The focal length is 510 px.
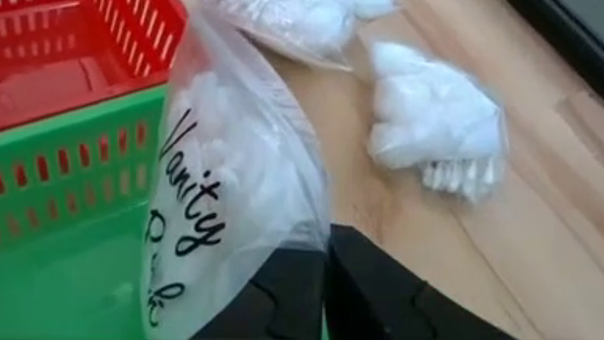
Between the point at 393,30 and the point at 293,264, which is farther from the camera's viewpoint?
the point at 393,30

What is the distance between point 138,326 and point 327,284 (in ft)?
0.407

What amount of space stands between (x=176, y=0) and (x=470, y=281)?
183 mm

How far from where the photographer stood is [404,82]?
261mm

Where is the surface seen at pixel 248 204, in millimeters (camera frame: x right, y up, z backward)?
(-12, -7, -107)

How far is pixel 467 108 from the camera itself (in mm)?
261

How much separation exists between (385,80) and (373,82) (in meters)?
0.030

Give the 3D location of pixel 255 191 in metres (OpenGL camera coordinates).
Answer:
(-0.010, -0.005, -0.108)

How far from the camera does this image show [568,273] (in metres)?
0.268

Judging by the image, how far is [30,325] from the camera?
6.88 inches

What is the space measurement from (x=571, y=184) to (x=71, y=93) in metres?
0.276

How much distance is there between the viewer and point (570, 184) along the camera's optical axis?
302mm

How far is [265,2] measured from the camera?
260mm

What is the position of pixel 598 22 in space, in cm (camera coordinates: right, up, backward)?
(123.3, 61.4, -215.7)

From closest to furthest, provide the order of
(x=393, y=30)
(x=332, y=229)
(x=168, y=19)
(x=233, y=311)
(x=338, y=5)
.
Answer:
(x=233, y=311)
(x=332, y=229)
(x=168, y=19)
(x=338, y=5)
(x=393, y=30)

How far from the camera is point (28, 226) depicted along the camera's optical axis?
18.0cm

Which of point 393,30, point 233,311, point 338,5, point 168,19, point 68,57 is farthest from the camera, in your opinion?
point 393,30

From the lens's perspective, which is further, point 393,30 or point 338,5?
point 393,30

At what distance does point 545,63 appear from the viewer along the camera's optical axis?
0.356m

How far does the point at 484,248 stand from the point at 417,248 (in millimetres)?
38

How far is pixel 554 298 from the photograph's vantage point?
25.8cm

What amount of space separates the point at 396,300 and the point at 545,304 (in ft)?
0.705

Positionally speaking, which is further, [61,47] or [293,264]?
[61,47]
